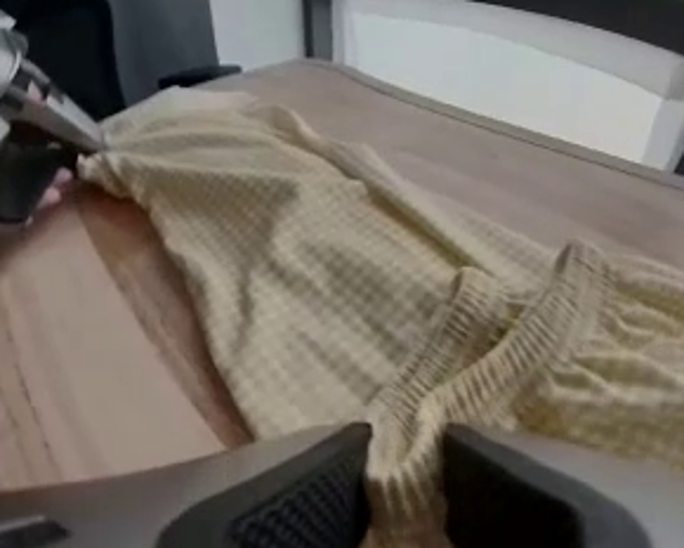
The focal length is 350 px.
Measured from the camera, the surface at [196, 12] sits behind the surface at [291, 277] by 51 centimetres.
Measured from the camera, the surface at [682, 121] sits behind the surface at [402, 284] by 22 centimetres.
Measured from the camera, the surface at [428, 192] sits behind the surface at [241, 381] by 9 centimetres.
